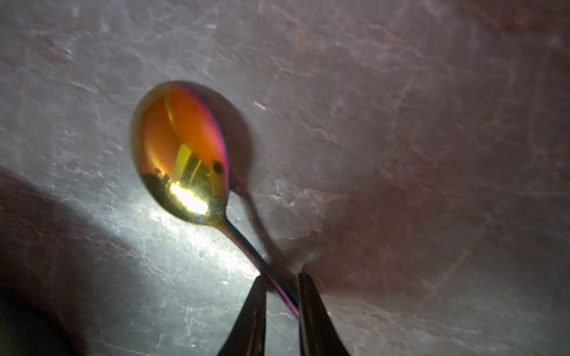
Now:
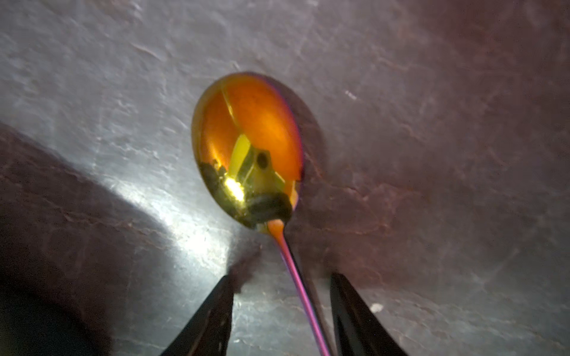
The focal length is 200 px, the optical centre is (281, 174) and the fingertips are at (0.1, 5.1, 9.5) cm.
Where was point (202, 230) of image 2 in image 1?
[147, 240]
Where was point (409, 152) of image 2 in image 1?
[328, 156]
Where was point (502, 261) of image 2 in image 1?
[452, 265]
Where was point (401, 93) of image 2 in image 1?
[308, 99]
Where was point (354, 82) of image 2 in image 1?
[261, 94]
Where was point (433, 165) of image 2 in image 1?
[355, 166]
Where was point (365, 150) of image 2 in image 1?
[283, 157]
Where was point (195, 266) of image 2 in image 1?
[147, 274]
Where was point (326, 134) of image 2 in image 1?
[243, 145]
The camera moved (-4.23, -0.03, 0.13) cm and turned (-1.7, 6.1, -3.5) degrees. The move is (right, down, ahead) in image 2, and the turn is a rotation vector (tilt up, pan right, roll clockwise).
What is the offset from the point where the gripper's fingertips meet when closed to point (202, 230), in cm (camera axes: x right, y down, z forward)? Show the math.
In image 1: (147, 240)
Lens distortion: small
Without the rotation = (147, 240) rotated by (1.7, -6.1, 3.5) degrees = (111, 229)
Shift in x = 111 - 202 = -91 px
Pixels from centre = 111 - 281 = -170 px
Depth = (focal length × move right - pixels from centre × move ahead) / shift = (200 × (-4.23) - (-170) × 0.13) / (-91) = (-846 - (-22.1)) / (-91) = -823.9 / (-91) = 9.1 cm
Right of the camera = (x - centre x) × depth / focal length = (202 - 281) × 9.1 / 200 = -3.6 cm
Down from the camera = (y - centre y) × depth / focal length = (230 - 174) × 9.1 / 200 = 2.5 cm
From the fingertips = (right, down, depth) - fingertips = (-3.6, 2.5, 9.1) - (0.1, 5.1, 9.5) = (-3.7, -2.6, -0.4) cm
Between the fingers? no
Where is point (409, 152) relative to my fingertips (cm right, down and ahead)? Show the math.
In image 1: (328, 156)
Lens distortion: small
Without the rotation = (328, 156) rotated by (1.7, -6.1, 3.5) degrees = (307, 153)
Shift in x = 307 - 409 = -102 px
Pixels from centre = 307 - 281 = 26 px
Depth = (focal length × move right - pixels from centre × move ahead) / shift = (200 × (-4.23) - 26 × 0.13) / (-102) = (-846 - 3.38) / (-102) = -849.38 / (-102) = 8.3 cm
Right of the camera = (x - centre x) × depth / focal length = (409 - 281) × 8.3 / 200 = 5.3 cm
Down from the camera = (y - centre y) × depth / focal length = (152 - 174) × 8.3 / 200 = -0.9 cm
From the fingertips = (right, down, depth) - fingertips = (5.3, -0.9, 8.3) - (0.1, 5.1, 9.5) = (5.2, -6.0, -1.2) cm
Between the fingers? no
